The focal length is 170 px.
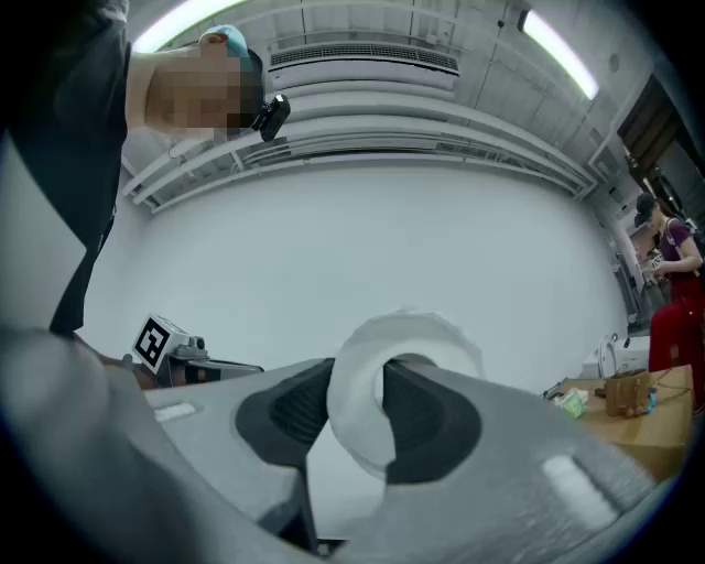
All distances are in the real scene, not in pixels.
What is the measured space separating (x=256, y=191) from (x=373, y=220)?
3.258ft

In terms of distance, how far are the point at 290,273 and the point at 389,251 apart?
560mm

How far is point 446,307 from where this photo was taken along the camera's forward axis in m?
0.798

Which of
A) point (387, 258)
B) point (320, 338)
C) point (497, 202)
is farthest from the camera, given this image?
point (497, 202)

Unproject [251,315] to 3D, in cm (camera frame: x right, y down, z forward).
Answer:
(-52.7, 18.6, 76.5)

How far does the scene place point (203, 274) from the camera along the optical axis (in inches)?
33.66

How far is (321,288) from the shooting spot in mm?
829

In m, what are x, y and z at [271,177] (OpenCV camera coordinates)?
(-0.708, -0.866, 1.206)

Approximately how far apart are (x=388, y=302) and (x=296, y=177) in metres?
1.197

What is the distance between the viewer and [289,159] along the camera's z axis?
1173 millimetres

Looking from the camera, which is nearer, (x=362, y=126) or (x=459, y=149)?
(x=362, y=126)

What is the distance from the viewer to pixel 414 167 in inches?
50.02

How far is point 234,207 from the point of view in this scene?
1.078m

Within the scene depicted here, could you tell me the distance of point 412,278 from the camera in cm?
86.1

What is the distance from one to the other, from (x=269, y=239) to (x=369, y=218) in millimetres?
640

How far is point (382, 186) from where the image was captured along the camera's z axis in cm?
114.8

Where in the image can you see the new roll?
[355,409]

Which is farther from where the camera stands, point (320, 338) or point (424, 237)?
point (424, 237)
